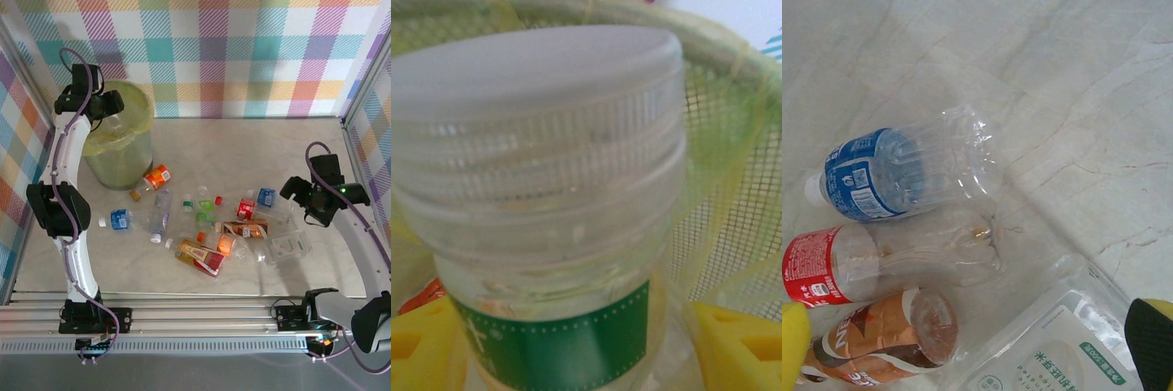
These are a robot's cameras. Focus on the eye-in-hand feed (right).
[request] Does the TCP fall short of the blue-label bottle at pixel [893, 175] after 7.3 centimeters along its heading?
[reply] Yes.
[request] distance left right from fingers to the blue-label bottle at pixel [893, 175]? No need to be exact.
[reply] 5 centimeters to the left.
